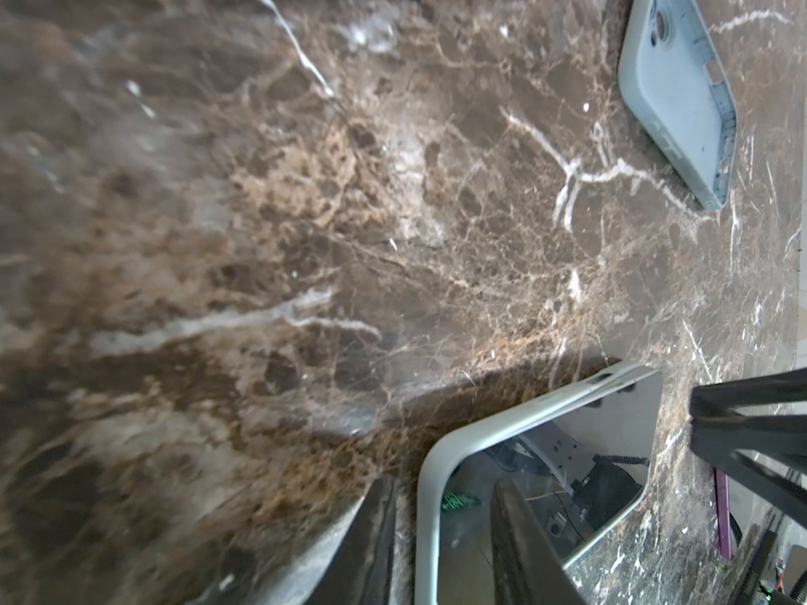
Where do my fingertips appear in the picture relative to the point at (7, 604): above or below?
above
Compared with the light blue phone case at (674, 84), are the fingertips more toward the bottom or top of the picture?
bottom
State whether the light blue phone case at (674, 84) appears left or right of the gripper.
right
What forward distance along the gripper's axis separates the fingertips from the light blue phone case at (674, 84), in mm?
169 millimetres
